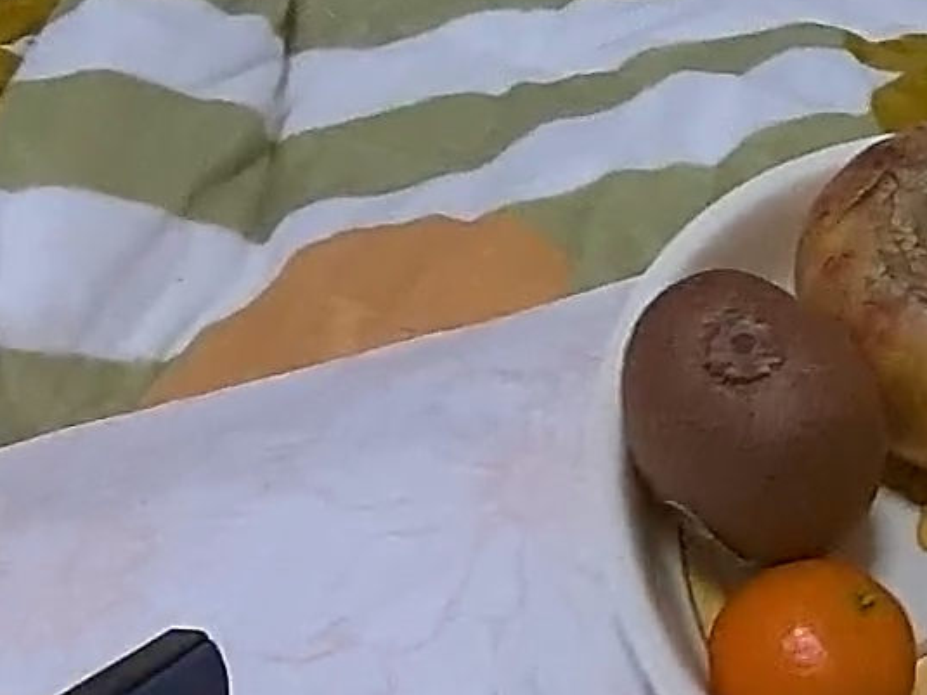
Width-wise, the kiwi at column 752, row 404 comes in at 2.0 in.
